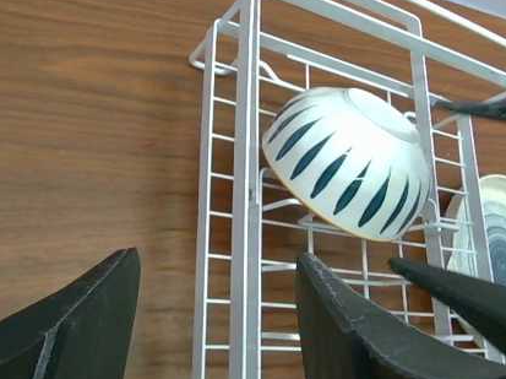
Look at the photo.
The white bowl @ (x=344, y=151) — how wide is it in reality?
About 9.9 centimeters
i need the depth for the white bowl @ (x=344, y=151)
About 25.7 centimeters
